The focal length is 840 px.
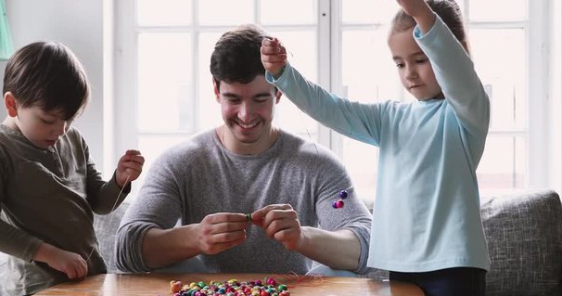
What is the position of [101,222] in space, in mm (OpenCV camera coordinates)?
(-592, 245, 2757)

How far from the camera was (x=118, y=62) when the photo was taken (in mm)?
3366

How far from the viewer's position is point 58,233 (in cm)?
194

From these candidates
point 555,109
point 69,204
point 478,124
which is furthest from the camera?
point 555,109

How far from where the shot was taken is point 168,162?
226 cm

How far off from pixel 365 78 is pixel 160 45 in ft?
2.75

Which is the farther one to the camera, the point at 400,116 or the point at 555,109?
the point at 555,109

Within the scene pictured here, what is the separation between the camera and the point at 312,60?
3312 mm

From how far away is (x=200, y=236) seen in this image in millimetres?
1869

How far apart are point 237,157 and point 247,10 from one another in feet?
3.98

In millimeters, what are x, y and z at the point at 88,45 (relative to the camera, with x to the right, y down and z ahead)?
(-734, -389, 3190)

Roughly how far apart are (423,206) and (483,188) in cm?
169

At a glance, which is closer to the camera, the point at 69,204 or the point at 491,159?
the point at 69,204

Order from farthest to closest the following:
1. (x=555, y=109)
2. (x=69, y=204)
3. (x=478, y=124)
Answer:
(x=555, y=109) → (x=69, y=204) → (x=478, y=124)

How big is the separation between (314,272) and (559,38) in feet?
5.01

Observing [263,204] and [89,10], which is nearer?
[263,204]

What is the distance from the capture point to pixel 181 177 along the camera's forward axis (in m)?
2.25

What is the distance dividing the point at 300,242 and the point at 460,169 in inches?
16.7

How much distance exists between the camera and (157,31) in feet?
11.1

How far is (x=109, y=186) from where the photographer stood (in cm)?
209

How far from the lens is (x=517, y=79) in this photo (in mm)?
3302

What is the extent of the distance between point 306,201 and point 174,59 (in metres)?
1.33

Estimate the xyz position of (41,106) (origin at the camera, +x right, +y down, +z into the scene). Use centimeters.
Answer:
(-54, -9, 187)
